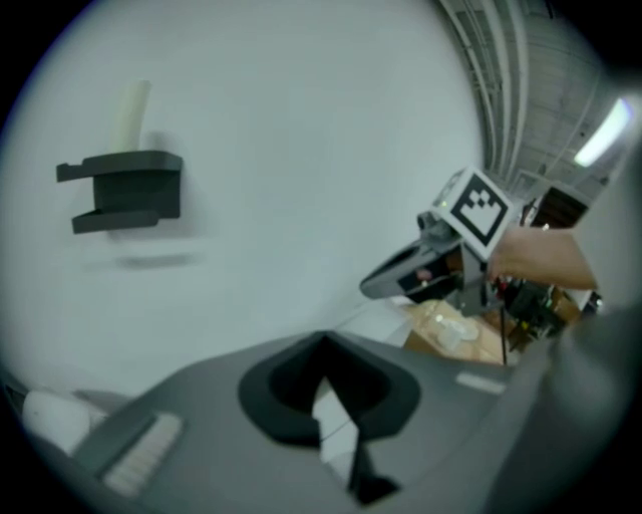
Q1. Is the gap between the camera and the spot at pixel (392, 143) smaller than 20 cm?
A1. No

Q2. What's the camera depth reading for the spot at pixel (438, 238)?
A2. ~13.9 cm

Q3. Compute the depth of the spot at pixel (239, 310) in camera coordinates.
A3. ~33.4 cm

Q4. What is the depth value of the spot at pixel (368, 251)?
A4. ~52.8 cm

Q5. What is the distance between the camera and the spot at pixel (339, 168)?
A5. ~31.7 cm

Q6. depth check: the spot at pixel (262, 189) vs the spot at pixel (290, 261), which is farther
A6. The spot at pixel (290, 261)

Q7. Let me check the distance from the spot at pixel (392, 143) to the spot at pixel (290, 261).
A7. ~45.7 cm

